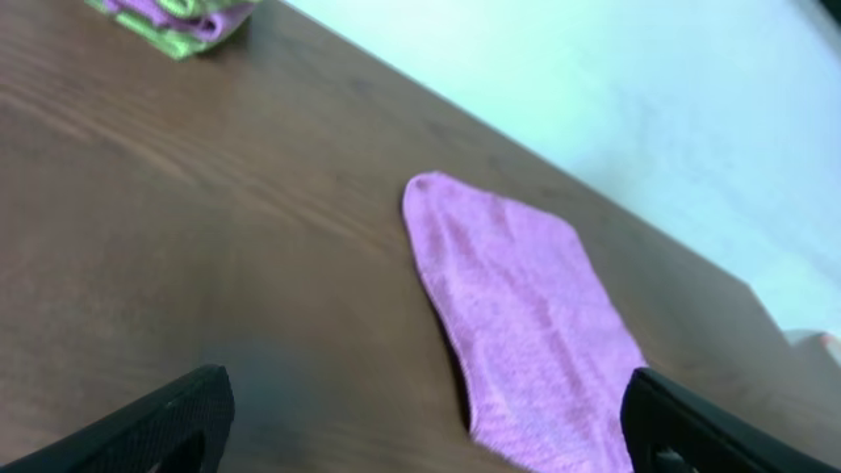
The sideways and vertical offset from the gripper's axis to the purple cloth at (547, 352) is 11.2cm to the right and 19.2cm down.
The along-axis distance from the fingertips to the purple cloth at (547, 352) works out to 23.1cm.
